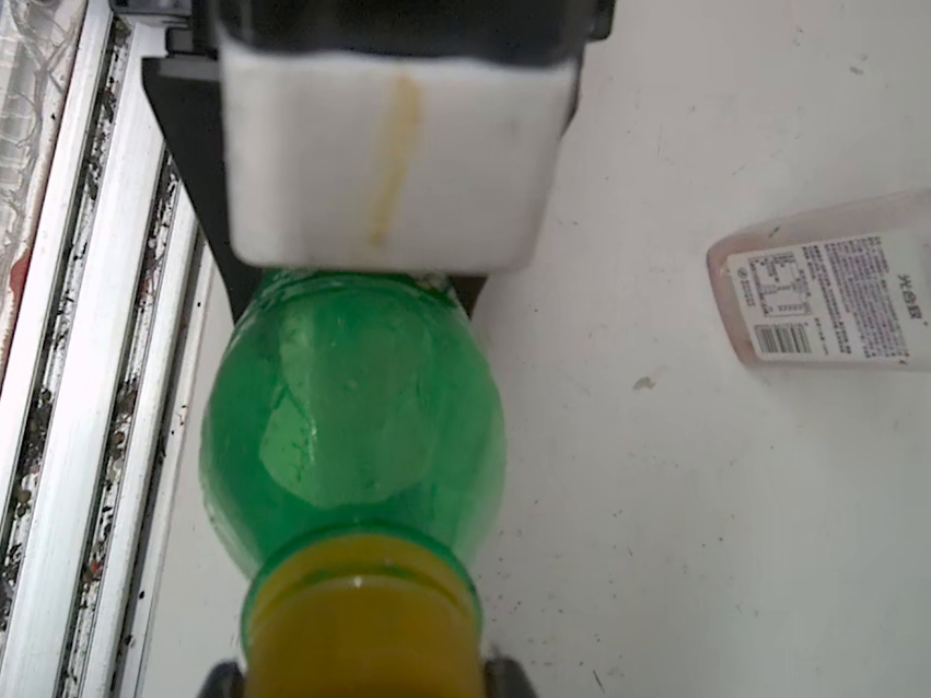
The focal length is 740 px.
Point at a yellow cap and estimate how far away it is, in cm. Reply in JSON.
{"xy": [367, 688], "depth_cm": 8.0}
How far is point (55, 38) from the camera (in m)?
0.293
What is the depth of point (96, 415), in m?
0.289
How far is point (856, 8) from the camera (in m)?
0.429
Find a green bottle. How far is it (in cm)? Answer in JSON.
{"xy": [352, 423], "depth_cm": 11.5}
